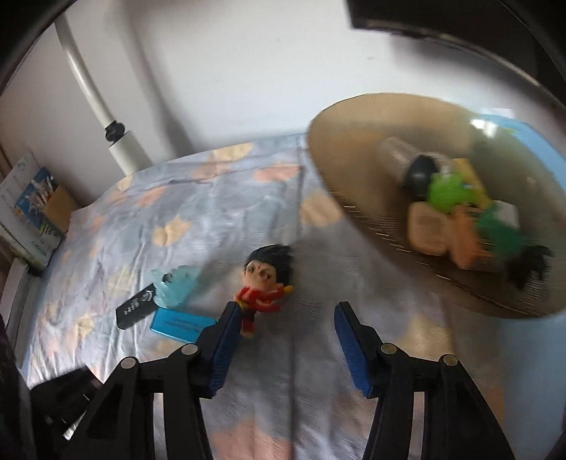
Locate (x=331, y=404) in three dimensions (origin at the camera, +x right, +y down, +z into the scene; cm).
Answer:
(2.8, 9.3, 10.5)

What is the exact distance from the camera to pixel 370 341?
0.077m

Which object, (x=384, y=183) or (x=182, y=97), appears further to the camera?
(x=182, y=97)

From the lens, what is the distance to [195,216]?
23.3 cm

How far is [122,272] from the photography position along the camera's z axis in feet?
0.700

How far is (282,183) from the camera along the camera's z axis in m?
0.227

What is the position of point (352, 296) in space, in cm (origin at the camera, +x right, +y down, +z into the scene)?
(4.6, 3.2, 14.4)

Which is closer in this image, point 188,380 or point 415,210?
point 188,380

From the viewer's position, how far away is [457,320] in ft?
0.364

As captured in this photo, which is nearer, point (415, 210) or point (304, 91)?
point (415, 210)

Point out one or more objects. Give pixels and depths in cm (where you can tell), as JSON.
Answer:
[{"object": "blue rectangular box", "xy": [180, 324], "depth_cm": 14.6}, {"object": "blue-grey sheet", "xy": [219, 219], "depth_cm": 21.8}, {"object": "small figurine", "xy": [265, 283], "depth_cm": 13.6}, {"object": "ribbed golden bowl", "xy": [354, 149], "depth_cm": 18.4}, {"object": "black rectangular box", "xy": [136, 306], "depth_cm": 16.6}, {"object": "white pole", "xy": [103, 103]}]

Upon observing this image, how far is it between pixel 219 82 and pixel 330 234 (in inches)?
10.55

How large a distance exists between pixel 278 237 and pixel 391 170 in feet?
0.414

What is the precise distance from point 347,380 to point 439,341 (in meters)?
0.067

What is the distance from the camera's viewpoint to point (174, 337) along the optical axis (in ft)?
0.464

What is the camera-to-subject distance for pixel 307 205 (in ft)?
0.665

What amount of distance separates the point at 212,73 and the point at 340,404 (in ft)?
1.270

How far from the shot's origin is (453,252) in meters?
0.126
